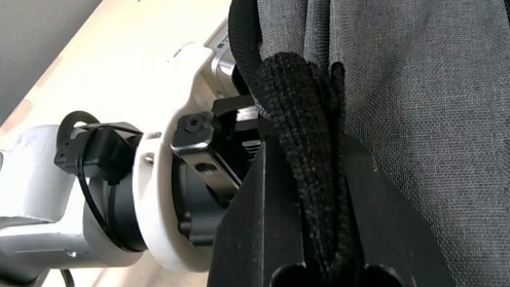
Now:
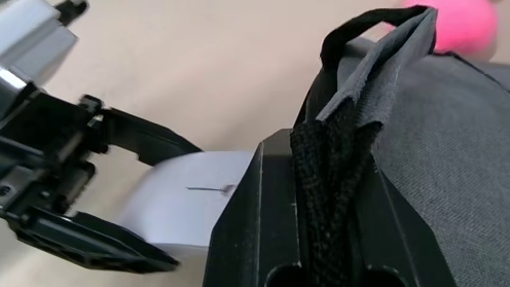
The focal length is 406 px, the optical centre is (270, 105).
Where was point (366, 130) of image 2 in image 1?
on the gripper
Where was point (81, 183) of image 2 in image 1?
hidden
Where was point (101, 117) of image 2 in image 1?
moved
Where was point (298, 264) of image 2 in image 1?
on the gripper
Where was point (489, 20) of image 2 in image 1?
out of view
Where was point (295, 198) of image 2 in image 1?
on the gripper
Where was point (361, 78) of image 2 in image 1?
on the gripper
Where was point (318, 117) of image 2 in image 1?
on the gripper
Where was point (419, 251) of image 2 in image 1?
on the gripper
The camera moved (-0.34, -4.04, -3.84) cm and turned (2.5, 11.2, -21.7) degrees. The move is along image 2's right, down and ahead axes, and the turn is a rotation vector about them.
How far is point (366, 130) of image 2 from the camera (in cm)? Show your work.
Match in image 1: it moves with the camera, so can't triangulate
Estimated depth ≈ 7.8 cm
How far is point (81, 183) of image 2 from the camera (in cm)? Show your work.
Match in image 1: hidden, so can't triangulate
Estimated depth ≈ 21.6 cm
